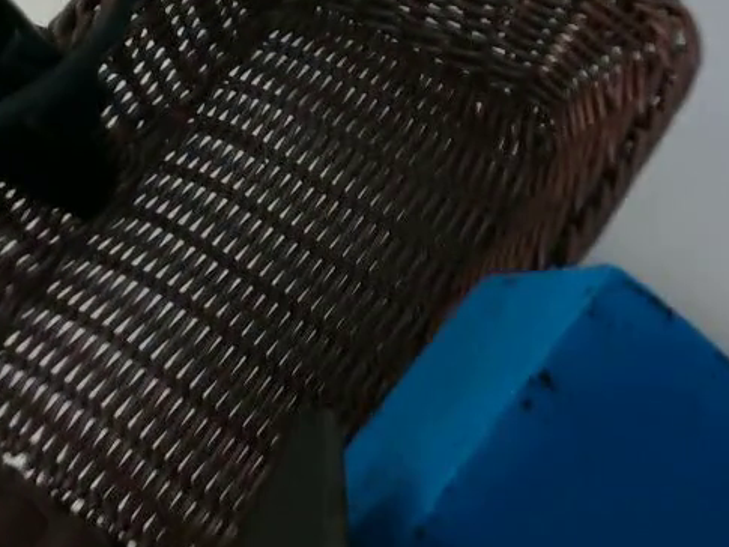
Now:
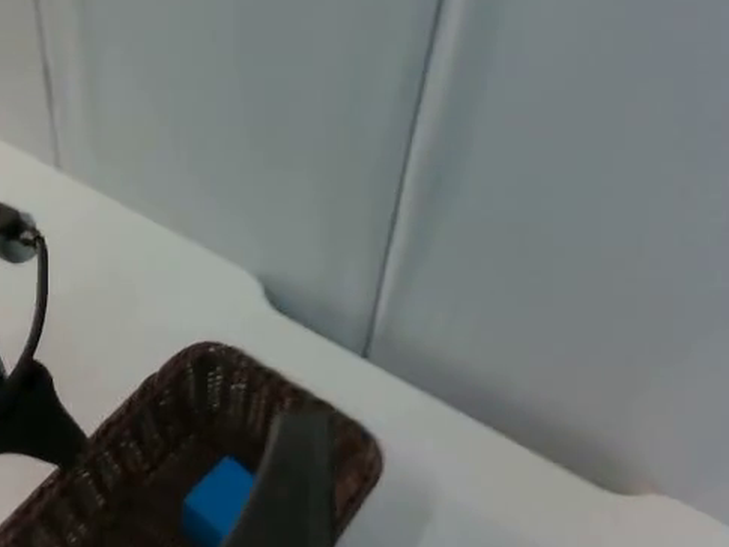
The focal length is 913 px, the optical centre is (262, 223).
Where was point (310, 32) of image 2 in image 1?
out of view
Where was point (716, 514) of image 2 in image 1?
out of view
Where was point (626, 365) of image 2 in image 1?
out of view
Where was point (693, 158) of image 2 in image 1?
out of view
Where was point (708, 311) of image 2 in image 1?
out of view
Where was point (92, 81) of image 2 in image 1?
out of view
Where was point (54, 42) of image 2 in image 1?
out of view
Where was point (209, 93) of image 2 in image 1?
out of view
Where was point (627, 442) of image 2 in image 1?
out of view
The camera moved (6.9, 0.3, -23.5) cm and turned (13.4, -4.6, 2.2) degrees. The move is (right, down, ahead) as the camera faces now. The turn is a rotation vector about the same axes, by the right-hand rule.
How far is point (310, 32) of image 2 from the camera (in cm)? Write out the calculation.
Same point in image 1: out of view, so can't triangulate
Estimated depth ≈ 71.5 cm
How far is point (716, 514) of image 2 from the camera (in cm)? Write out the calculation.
Same point in image 1: out of view, so can't triangulate
Estimated depth ≈ 76.6 cm
